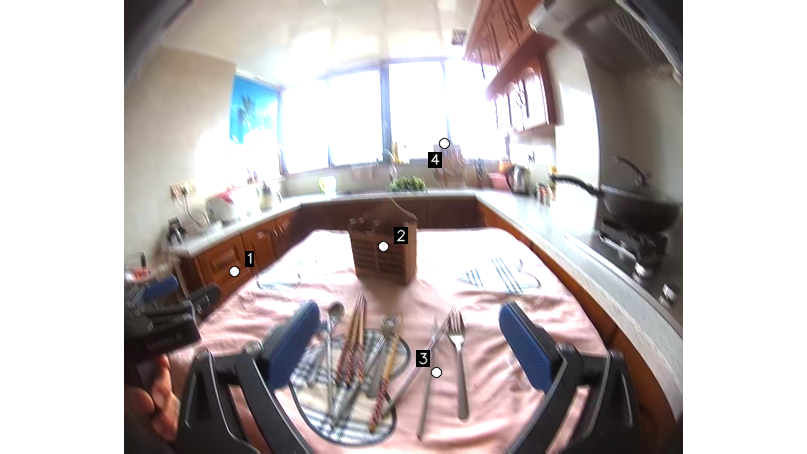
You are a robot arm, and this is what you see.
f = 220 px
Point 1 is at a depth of 0.9 meters.
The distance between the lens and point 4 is 2.1 meters.
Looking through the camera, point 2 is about 0.5 meters away.
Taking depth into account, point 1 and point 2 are 1.1 meters apart.
